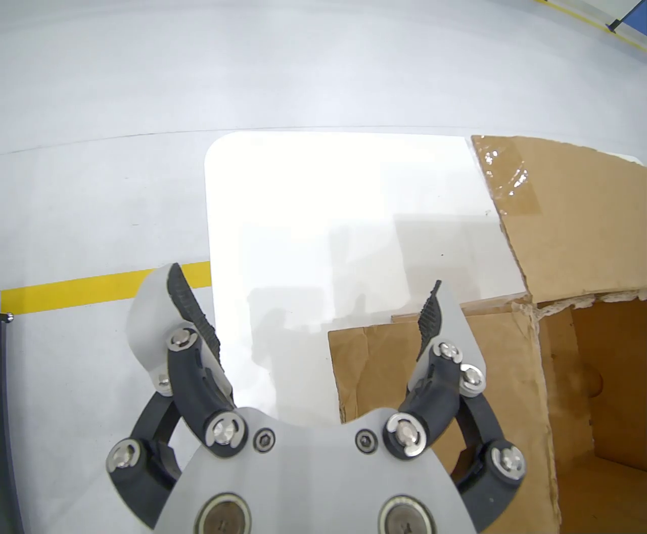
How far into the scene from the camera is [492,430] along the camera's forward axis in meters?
0.066

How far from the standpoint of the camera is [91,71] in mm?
1032

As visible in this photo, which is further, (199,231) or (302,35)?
(302,35)

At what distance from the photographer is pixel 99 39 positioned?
1.077 m

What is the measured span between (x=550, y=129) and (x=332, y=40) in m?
1.590

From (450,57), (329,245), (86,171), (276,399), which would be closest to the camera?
(276,399)

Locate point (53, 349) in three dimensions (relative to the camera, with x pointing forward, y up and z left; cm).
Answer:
(77.1, -26.2, 90.3)

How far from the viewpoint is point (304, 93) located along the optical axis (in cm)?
118.6

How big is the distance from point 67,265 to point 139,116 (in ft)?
2.311

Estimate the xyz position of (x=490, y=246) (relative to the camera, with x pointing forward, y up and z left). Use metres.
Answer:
(0.340, 0.039, -0.253)

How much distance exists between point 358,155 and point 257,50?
4.532 ft

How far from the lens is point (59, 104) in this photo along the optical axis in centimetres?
96.9

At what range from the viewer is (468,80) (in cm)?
148.0

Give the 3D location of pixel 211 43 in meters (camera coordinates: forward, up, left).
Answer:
(1.170, 1.185, 0.534)

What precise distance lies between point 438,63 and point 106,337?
7.460 ft

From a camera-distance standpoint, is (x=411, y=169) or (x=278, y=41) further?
(x=278, y=41)

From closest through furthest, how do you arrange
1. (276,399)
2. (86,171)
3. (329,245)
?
1. (276,399)
2. (329,245)
3. (86,171)

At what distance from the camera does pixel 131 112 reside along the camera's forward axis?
1.018 metres

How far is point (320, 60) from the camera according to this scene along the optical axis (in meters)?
1.265

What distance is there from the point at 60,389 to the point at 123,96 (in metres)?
1.231

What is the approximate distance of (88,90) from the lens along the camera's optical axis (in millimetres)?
1008

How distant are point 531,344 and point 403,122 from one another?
1438 millimetres

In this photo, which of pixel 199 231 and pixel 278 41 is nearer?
pixel 199 231
